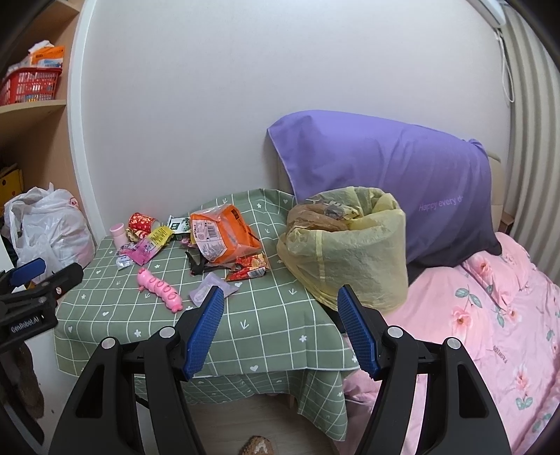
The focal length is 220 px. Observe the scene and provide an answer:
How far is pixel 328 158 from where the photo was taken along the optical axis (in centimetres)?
51.2

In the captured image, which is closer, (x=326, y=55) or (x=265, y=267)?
(x=265, y=267)

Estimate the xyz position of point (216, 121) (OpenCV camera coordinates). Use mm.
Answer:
(-174, -309, 517)

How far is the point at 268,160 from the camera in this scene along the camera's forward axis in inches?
23.83

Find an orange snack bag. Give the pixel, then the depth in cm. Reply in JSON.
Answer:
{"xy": [224, 233], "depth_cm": 48.7}

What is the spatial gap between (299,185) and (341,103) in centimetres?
30.7

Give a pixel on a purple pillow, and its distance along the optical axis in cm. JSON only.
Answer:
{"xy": [385, 175], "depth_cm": 52.4}

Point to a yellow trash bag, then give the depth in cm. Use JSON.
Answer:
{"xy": [347, 245], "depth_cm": 29.4}

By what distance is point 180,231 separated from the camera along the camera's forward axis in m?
0.52

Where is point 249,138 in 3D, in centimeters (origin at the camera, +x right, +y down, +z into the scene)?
(-8.6, -27.2, 56.2)

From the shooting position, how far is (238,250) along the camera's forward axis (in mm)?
432

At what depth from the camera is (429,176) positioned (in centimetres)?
57.5

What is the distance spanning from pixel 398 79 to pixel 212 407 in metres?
1.59

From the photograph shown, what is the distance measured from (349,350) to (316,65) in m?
0.72

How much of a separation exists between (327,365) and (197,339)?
1.100 feet

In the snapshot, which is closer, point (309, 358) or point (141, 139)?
point (309, 358)

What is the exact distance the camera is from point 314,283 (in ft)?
1.16

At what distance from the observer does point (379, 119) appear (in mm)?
563

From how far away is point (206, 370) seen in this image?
327 millimetres

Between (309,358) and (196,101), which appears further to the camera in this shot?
(196,101)
